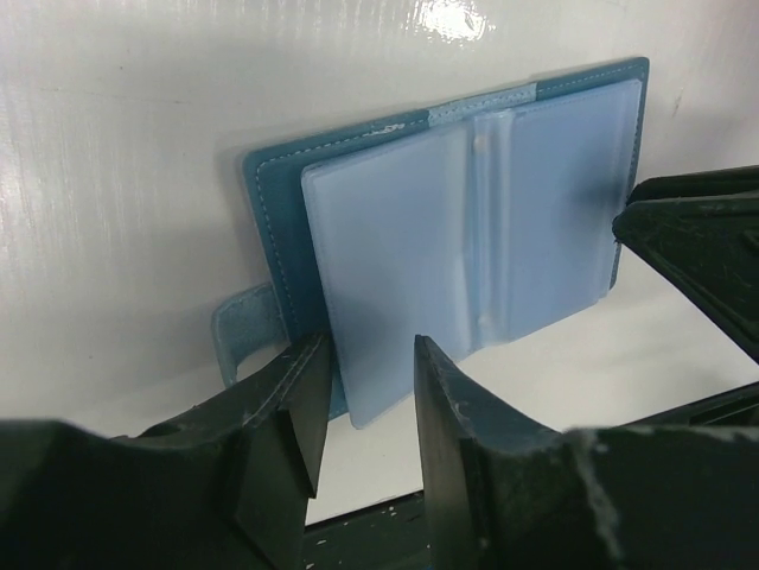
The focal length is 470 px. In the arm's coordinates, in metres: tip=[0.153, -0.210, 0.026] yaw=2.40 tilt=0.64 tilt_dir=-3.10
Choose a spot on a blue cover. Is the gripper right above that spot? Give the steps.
Blue cover: pixel (273, 171)
Spot straight below the gripper: (363, 331)
Error right in the picture ≈ -0.022 m
Error up in the picture ≈ 0.054 m
Picture right, in the arm's axes = (cos(yaw), sin(yaw)) = (cos(2.40), sin(2.40)) = (-0.737, 0.675)
Picture up, in the arm's axes = (-sin(yaw), cos(yaw)) = (-0.675, -0.737)
Move = error right × picture right + error up × picture up = -0.022 × (-0.737, 0.675) + 0.054 × (-0.675, -0.737) = (-0.020, -0.055) m
Target = tip + move = (0.153, -0.210) + (-0.020, -0.055) = (0.133, -0.265) m
Distance to move = √((-0.020)² + (-0.055)²) = 0.059 m
Lined up (within 0.02 m)? 0.059 ≥ 0.02, so no
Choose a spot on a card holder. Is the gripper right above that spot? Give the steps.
Card holder: pixel (463, 232)
Spot straight below the gripper: (363, 331)
Error right in the picture ≈ 0.041 m
Error up in the picture ≈ 0.027 m
Picture right, in the arm's axes = (cos(yaw), sin(yaw)) = (cos(2.40), sin(2.40)) = (-0.737, 0.675)
Picture up, in the arm's axes = (-sin(yaw), cos(yaw)) = (-0.675, -0.737)
Move = error right × picture right + error up × picture up = 0.041 × (-0.737, 0.675) + 0.027 × (-0.675, -0.737) = (-0.048, 0.008) m
Target = tip + move = (0.153, -0.210) + (-0.048, 0.008) = (0.105, -0.202) m
Distance to move = √((-0.048)² + 0.008²) = 0.049 m
Lined up (within 0.02 m)? 0.049 ≥ 0.02, so no
